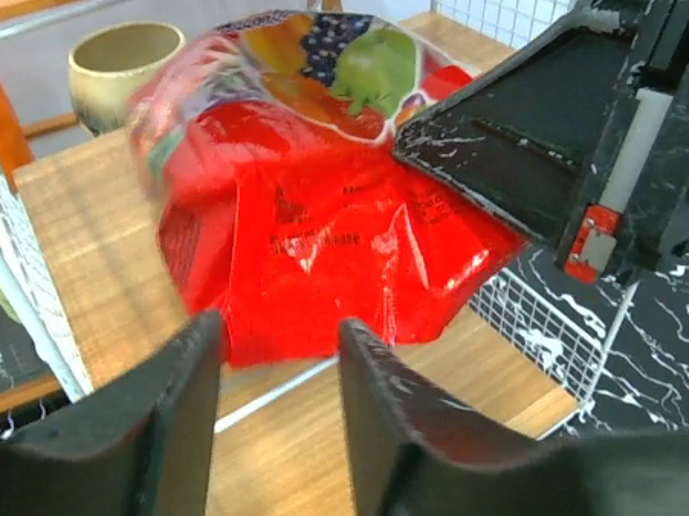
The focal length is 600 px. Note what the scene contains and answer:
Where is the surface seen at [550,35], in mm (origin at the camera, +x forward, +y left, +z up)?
(167, -56, 61)

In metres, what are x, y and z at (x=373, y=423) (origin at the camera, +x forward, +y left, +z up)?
(0.104, -0.005, -0.029)

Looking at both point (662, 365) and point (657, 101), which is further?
point (662, 365)

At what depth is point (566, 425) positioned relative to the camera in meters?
0.466

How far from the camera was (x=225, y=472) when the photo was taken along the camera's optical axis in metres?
0.430

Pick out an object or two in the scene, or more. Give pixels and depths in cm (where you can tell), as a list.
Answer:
- red candy bag [304,187]: 20.0 cm
- beige mug [122,64]

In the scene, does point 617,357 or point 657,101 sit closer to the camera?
point 657,101

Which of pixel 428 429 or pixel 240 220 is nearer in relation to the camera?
pixel 428 429

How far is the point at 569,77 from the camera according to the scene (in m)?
0.168

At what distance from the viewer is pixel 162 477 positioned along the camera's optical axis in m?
0.073

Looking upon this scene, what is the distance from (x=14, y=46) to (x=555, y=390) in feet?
1.709

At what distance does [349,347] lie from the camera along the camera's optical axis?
0.138 meters

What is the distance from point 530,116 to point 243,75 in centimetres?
10.7

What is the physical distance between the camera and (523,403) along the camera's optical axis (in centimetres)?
46.6

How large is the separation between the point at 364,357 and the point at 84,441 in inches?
2.35

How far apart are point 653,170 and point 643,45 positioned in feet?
0.097

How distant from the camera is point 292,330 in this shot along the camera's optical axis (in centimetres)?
19.0

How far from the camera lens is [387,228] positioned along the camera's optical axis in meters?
0.201
